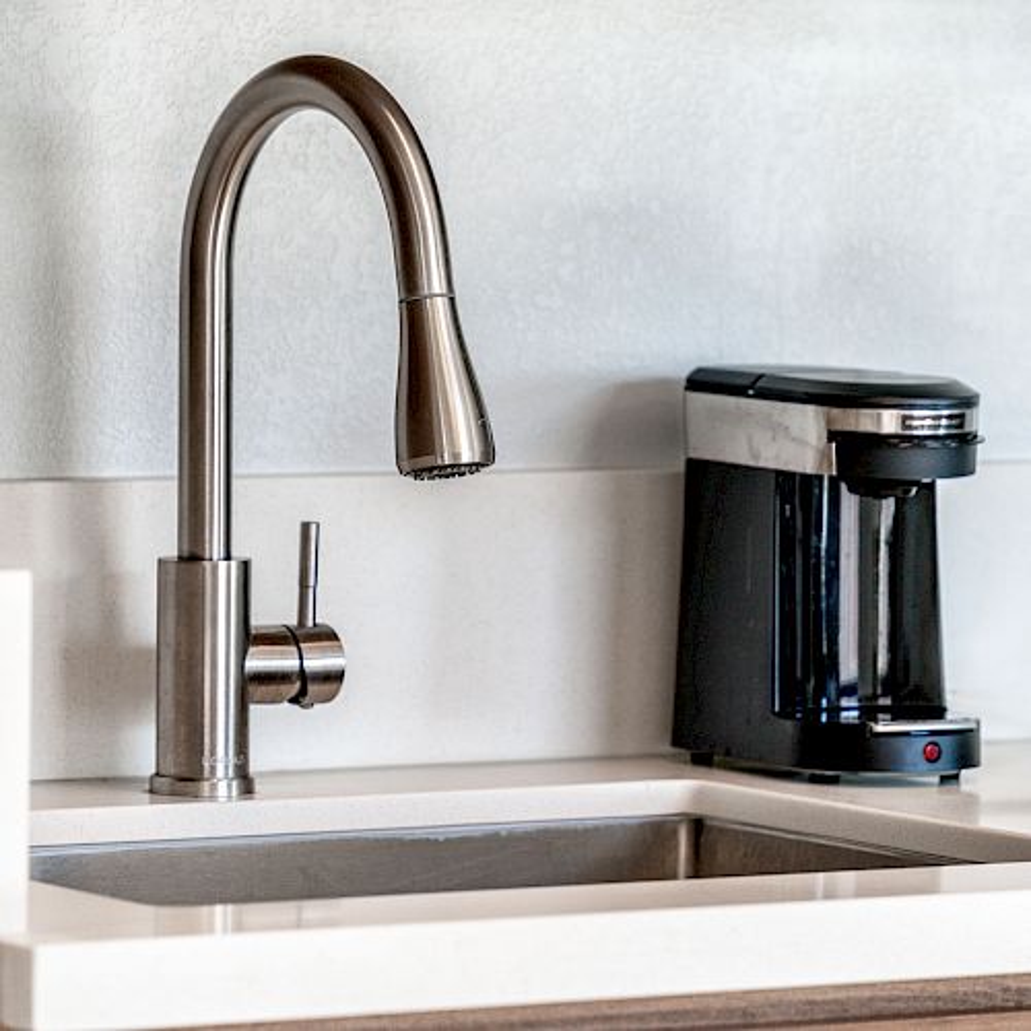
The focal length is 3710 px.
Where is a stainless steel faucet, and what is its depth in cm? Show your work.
Position in the image: (423, 427)
Edges: (207, 792), (361, 75)
Span in pixels = √((361 − 207)² + (792 − 75)²) = 733 px
True span ≈ 40.9 cm
Depth = focal length × true span / span in pixels = 3710 × 40.9 / 733 = 207.0 cm
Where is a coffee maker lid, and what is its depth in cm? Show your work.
Position in the image: (834, 386)
Edges: (687, 378), (976, 394)
Span in pixels = √((976 − 687)² + (394 − 378)²) = 289 px
True span ≈ 16.8 cm
Depth = focal length × true span / span in pixels = 3710 × 16.8 / 289 = 215.7 cm
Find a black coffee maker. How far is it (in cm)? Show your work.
Position in the image: (817, 572)
Edges: (817, 774), (821, 370)
Span in pixels = √((821 − 817)² + (774 − 370)²) = 404 px
True span ≈ 23.9 cm
Depth = focal length × true span / span in pixels = 3710 × 23.9 / 404 = 219.5 cm
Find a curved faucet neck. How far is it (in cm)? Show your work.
Position in the image: (217, 258)
Edges: (180, 555), (357, 69)
Span in pixels = √((357 − 180)² + (555 − 69)²) = 517 px
True span ≈ 28.8 cm
Depth = focal length × true span / span in pixels = 3710 × 28.8 / 517 = 206.7 cm
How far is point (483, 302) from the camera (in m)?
2.253
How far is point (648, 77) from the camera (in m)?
2.285
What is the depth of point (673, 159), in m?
2.296
